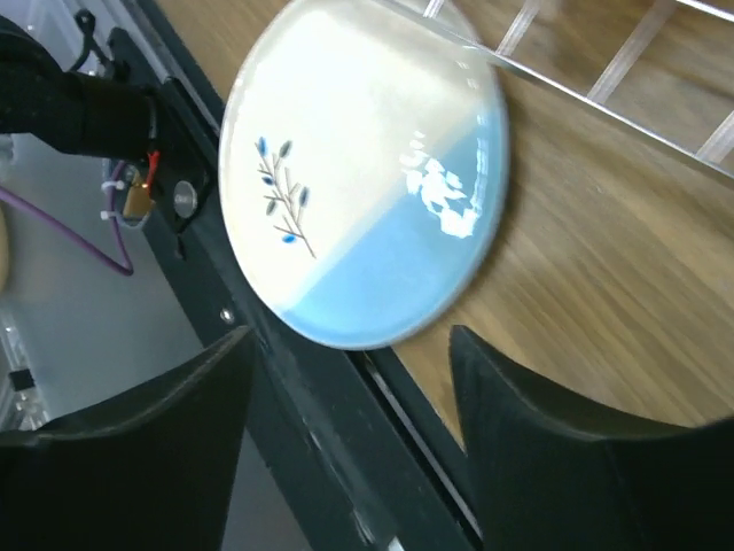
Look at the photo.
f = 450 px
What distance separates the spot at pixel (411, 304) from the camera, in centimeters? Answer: roughly 24.5 centimeters
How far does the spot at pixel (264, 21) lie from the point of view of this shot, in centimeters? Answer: roughly 31.0 centimeters
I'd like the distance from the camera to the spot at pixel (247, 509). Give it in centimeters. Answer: roughly 36.4 centimeters
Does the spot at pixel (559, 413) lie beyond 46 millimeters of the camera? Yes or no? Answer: yes
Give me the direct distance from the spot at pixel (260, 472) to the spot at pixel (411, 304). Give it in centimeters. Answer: roughly 20.4 centimeters
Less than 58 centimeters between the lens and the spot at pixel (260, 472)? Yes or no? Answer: yes
